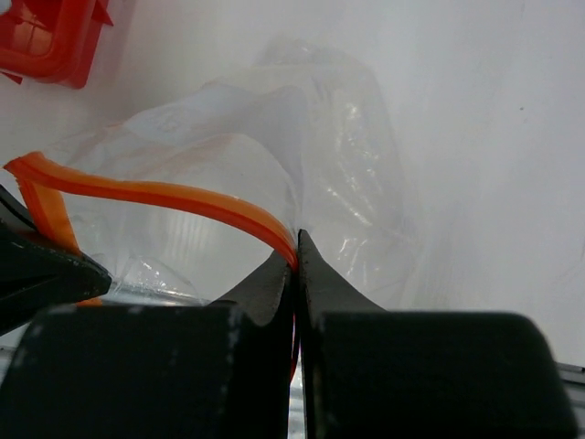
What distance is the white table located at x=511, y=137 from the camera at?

I'd estimate 42.5 cm.

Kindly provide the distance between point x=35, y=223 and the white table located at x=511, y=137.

The distance is about 46.9 cm.

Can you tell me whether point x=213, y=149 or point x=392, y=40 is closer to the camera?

Point x=213, y=149 is nearer the lens.

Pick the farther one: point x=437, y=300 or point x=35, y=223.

That's point x=437, y=300.

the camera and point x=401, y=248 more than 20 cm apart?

Yes.

